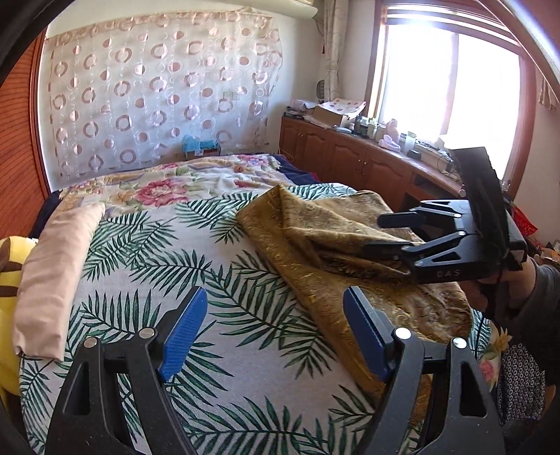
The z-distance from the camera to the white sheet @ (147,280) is 22.0 cm.
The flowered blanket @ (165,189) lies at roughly 91.2 cm from the camera.
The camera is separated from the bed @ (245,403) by 13.6 cm.
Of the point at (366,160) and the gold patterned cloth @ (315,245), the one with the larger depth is the point at (366,160).
